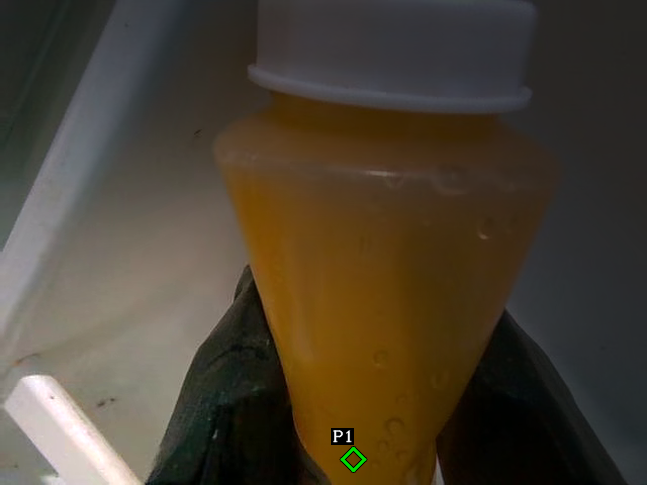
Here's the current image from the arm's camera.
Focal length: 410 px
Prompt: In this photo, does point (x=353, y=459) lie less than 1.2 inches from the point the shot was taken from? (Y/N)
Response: N.

